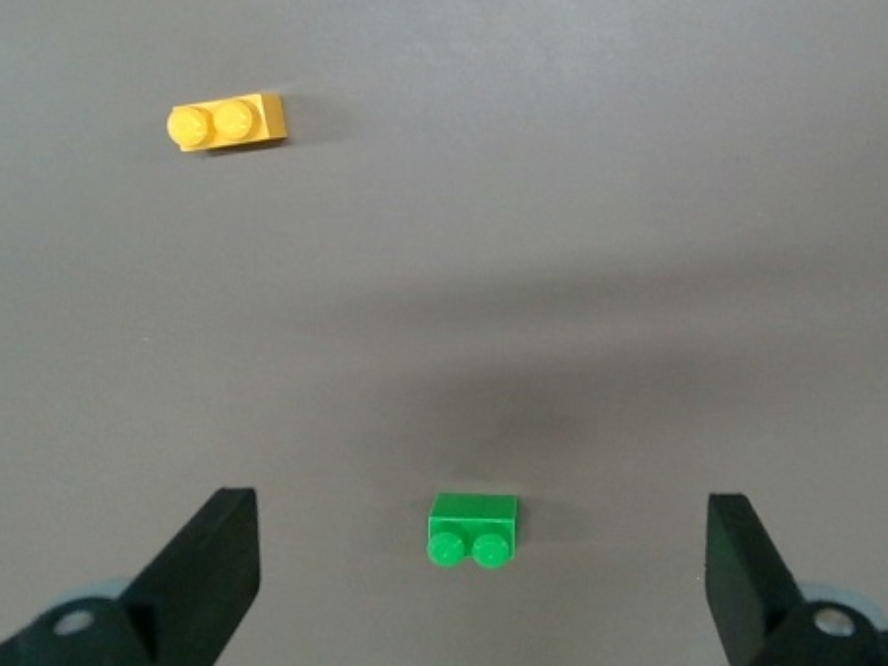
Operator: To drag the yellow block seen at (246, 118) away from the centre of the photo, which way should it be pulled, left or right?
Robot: left
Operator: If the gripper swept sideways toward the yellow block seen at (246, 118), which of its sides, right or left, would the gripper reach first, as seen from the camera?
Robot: right
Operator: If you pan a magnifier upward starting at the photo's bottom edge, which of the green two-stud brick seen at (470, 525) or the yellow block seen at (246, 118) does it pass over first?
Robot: the green two-stud brick
